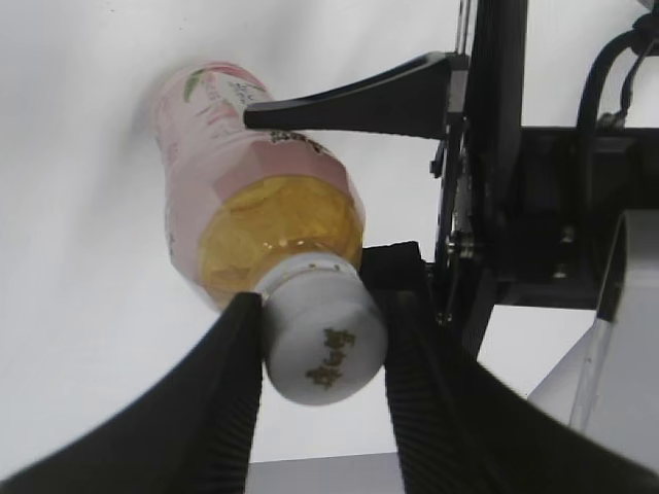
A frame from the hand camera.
(1) Which is at less depth: the surface at (x=516, y=89) or the surface at (x=188, y=422)?
Solution: Out of the surface at (x=516, y=89) and the surface at (x=188, y=422), closest to the camera is the surface at (x=188, y=422).
(2) Work out how far the surface at (x=580, y=280) is from the camera's viewpoint.
Solution: The depth of the surface at (x=580, y=280) is 16.7 centimeters.
(3) nearer the camera? the surface at (x=456, y=231) or the surface at (x=296, y=315)
Solution: Between the surface at (x=456, y=231) and the surface at (x=296, y=315), the one that comes first in depth is the surface at (x=296, y=315).
(4) Estimate how far the surface at (x=580, y=280) lies from the surface at (x=384, y=144) in the physical scene.
Solution: The Euclidean distance from the surface at (x=384, y=144) to the surface at (x=580, y=280) measures 25.6 centimeters.
(5) Which sits in front relative to the camera, the surface at (x=384, y=144) or the surface at (x=513, y=166)?
Solution: When the surface at (x=384, y=144) and the surface at (x=513, y=166) are compared by distance to the camera, the closer is the surface at (x=513, y=166).
